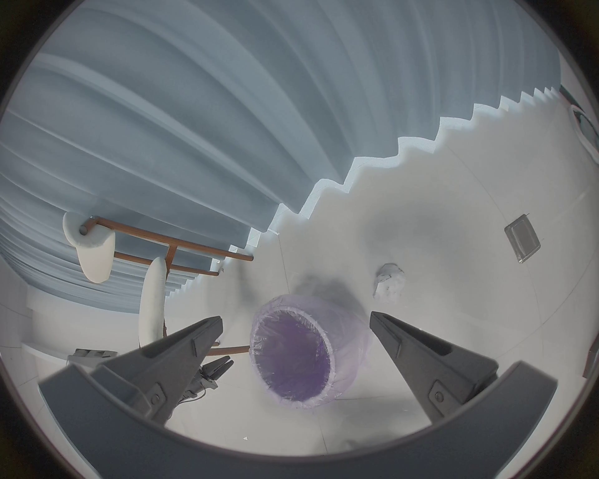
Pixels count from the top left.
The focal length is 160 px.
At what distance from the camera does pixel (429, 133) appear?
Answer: 40.1 cm
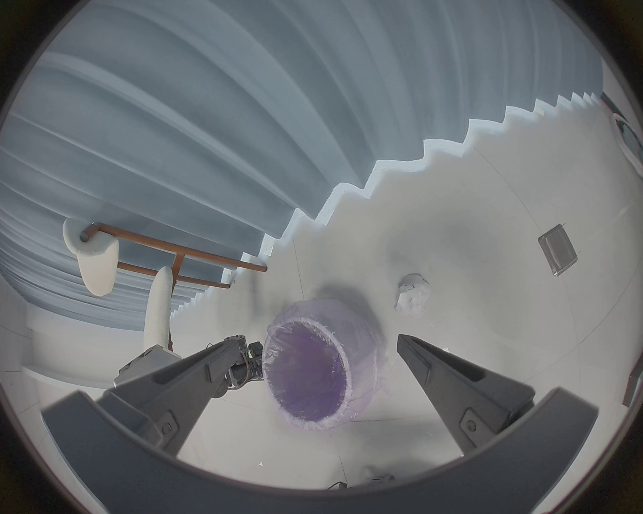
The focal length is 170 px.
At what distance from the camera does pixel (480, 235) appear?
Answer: 36.1 cm
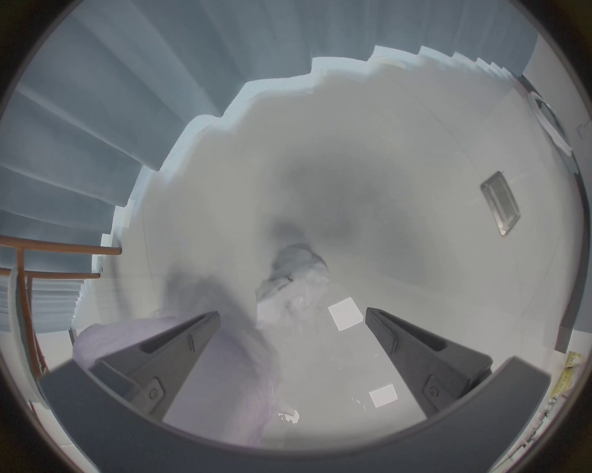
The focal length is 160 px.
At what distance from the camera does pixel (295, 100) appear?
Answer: 28.0 cm
